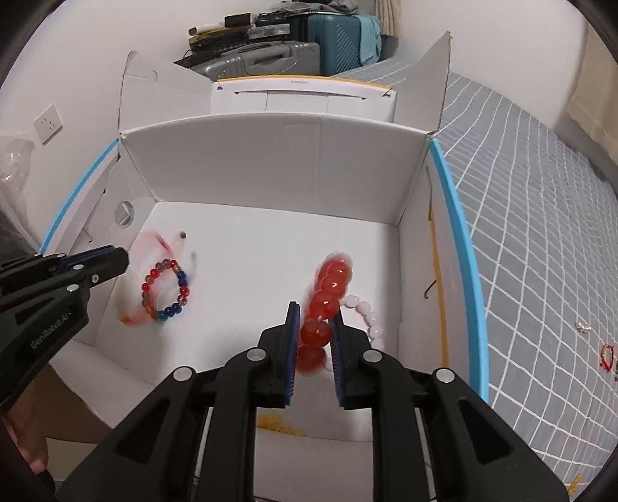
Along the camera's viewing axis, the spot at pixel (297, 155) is 20.2 cm out.
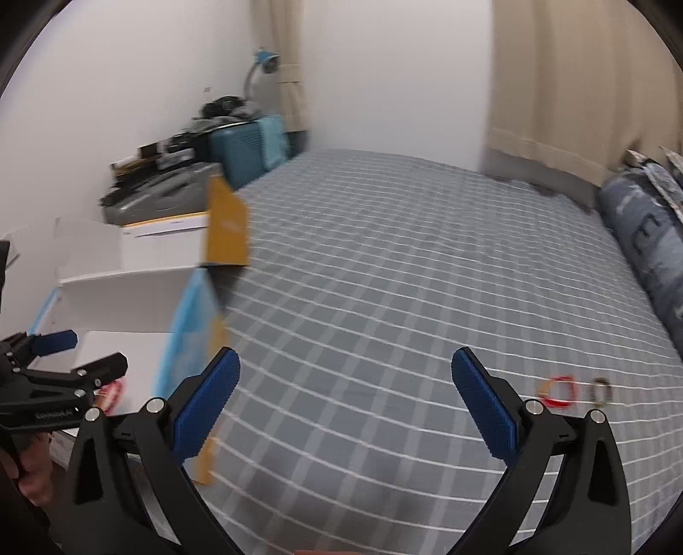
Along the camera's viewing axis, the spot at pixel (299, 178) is 92.9 cm out.
